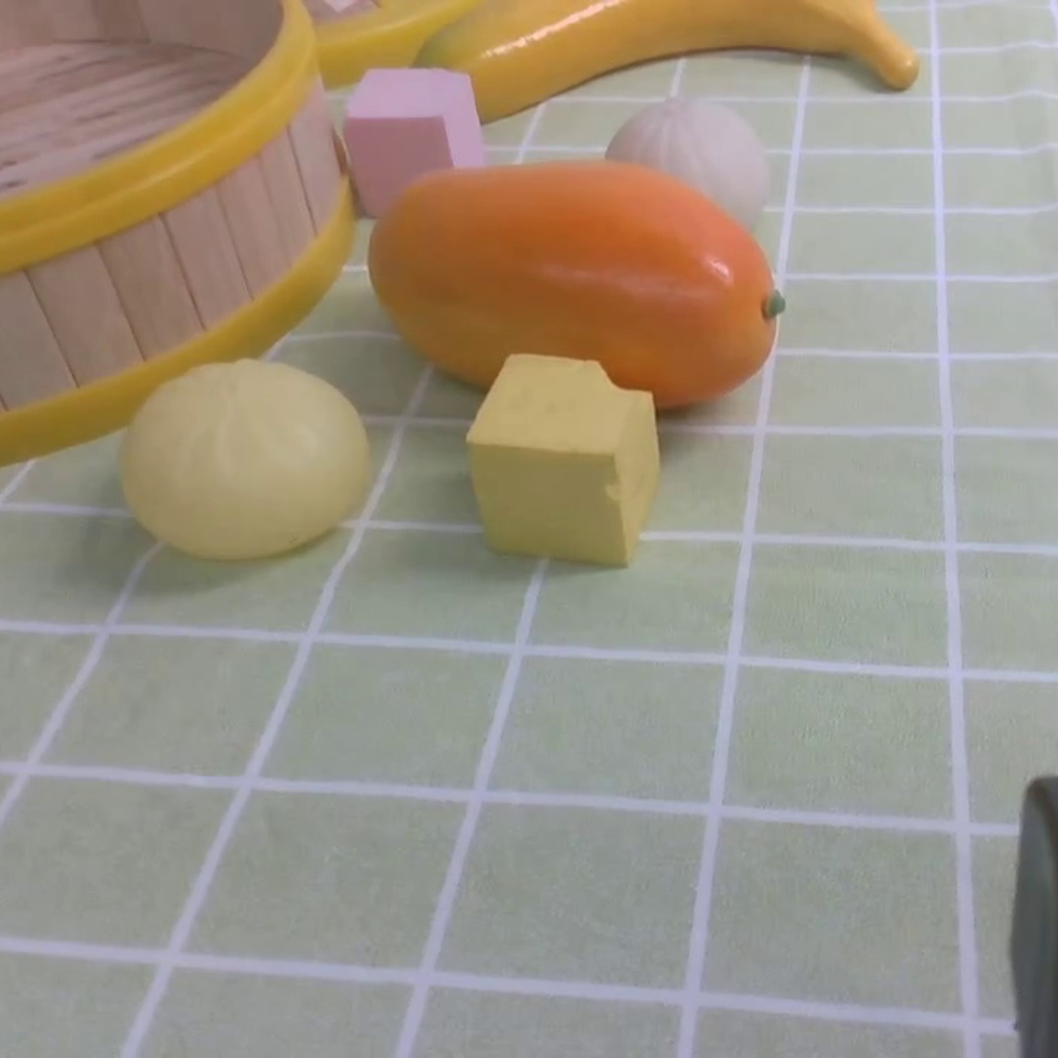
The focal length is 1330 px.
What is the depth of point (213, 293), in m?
0.367
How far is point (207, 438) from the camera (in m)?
0.307
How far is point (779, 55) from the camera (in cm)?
48.7
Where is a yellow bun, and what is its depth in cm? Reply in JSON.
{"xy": [243, 457], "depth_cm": 30.6}
